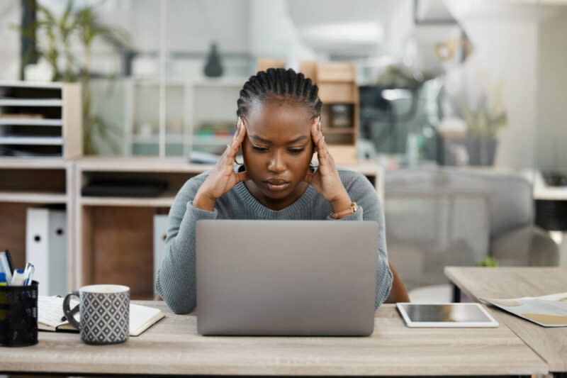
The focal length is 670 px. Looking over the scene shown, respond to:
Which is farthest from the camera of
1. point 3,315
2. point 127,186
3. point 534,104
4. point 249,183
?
point 534,104

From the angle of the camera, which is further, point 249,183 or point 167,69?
point 167,69

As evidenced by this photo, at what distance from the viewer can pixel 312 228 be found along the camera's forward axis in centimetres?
121

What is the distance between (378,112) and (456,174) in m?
0.61

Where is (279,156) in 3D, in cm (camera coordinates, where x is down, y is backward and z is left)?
(-7, -148, 1)

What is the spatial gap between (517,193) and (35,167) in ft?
9.15

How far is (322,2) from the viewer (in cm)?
409

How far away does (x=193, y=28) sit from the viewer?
4109 mm

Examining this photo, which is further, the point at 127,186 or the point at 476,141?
the point at 476,141

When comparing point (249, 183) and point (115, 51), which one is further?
point (115, 51)

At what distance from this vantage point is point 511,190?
4.09 meters

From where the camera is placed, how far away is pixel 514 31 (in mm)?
4000

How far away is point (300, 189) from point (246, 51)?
2542mm

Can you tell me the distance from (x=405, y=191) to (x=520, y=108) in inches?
33.5

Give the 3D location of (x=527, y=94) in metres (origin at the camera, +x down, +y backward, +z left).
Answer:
(-0.57, -4.02, -1.47)

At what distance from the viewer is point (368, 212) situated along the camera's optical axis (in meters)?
1.70

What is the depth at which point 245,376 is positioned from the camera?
3.73ft

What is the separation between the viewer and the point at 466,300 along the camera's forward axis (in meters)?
1.83

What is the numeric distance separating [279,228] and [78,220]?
2347 millimetres

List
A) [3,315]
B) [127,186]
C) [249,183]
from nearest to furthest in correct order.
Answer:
[3,315]
[249,183]
[127,186]

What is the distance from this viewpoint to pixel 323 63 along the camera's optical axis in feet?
11.2

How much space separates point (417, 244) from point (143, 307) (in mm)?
2882

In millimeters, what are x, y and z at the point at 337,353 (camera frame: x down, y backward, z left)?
(290, -1176, -96)
